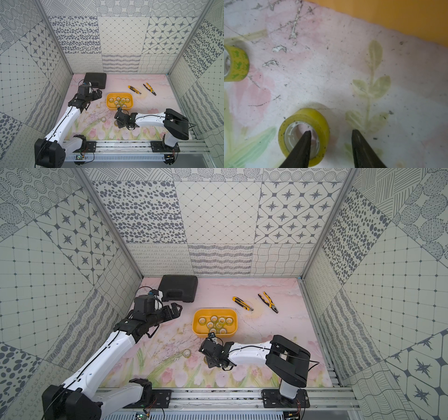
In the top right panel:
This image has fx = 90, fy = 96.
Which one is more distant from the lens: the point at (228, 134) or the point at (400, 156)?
The point at (228, 134)

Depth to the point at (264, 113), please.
10.9 centimetres

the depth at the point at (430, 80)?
9.0 centimetres

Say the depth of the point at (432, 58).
8.9 centimetres

